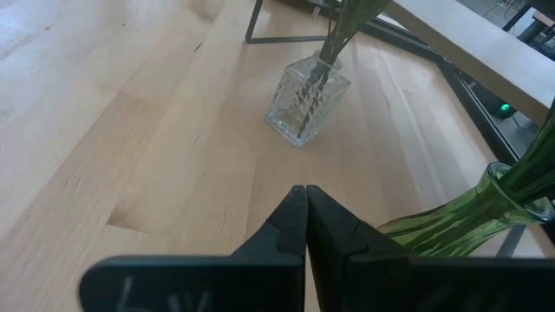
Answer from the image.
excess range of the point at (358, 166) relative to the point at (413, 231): 11.9 cm
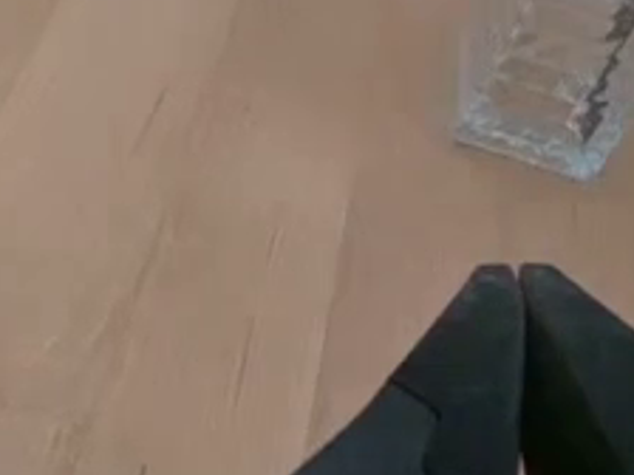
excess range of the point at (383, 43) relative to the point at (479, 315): 20.9 cm
